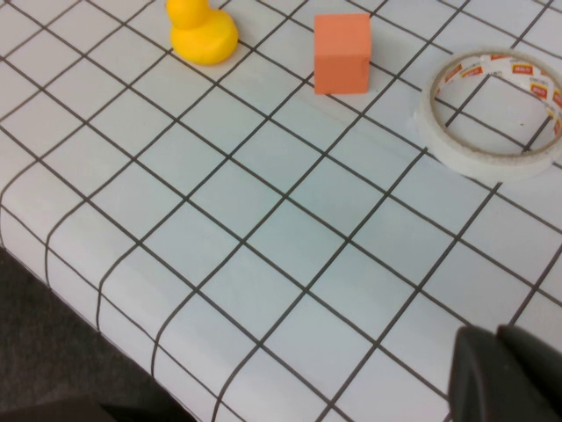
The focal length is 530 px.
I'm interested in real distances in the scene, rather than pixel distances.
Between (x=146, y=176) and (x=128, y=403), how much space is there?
2.352 ft

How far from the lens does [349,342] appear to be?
0.285 meters

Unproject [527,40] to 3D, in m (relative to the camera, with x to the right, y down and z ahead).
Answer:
(0.178, -0.125, 0.376)

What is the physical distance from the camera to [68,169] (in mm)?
346

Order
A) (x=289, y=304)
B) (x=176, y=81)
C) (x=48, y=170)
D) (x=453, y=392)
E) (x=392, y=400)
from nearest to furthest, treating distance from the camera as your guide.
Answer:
(x=453, y=392), (x=392, y=400), (x=289, y=304), (x=48, y=170), (x=176, y=81)

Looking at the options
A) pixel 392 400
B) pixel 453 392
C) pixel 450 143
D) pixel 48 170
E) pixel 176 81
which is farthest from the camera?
pixel 176 81

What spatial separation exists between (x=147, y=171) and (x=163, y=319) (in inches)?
3.94

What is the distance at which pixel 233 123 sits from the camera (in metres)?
0.357

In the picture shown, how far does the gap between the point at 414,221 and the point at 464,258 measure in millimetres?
35

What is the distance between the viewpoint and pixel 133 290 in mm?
305

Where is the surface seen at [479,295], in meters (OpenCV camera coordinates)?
(0.113, 0.043, 0.293)

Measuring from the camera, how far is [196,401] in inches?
11.40

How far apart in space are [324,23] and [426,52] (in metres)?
0.081

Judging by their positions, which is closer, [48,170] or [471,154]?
[471,154]

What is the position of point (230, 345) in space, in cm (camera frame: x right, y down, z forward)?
(-2.3, 7.0, 28.7)

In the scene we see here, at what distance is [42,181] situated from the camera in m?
0.343

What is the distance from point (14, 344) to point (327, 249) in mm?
892

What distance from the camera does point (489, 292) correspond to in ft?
0.964

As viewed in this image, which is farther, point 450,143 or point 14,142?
point 14,142

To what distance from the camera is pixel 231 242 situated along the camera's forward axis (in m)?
0.316

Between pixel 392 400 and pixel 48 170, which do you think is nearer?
pixel 392 400

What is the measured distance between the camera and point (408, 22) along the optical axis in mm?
390

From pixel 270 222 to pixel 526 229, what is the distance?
0.149 m
